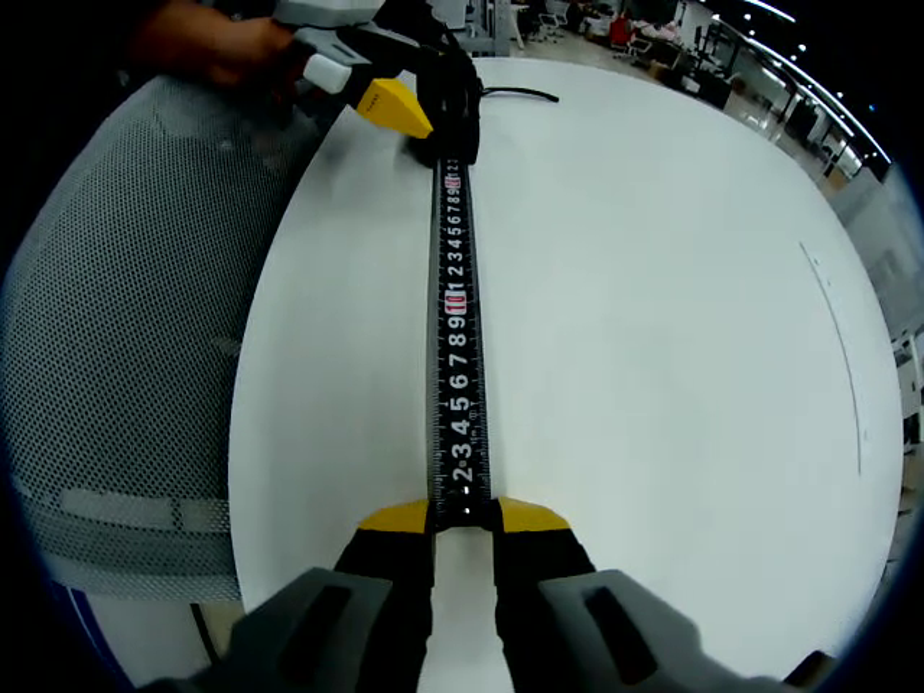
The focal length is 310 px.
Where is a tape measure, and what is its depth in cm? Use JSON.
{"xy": [459, 468], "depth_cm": 11.6}
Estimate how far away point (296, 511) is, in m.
0.126
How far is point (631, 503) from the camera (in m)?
0.123
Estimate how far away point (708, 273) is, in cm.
16.8
